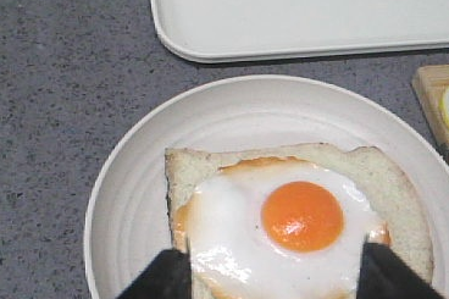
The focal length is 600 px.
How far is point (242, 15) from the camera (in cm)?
41.3
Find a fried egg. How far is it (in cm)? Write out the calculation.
Location: (277, 227)
Opposite edges: (211, 177), (348, 293)
Size in the image = √((348 - 211)² + (293 - 177)²) = 180 px
Physical size ≈ 8.9 cm
Distance from the camera = focal length × physical size / size in the image = 600 × 8.9 / 180 = 29.7 cm
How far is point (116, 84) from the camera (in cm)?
36.6
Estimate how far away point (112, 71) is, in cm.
37.2
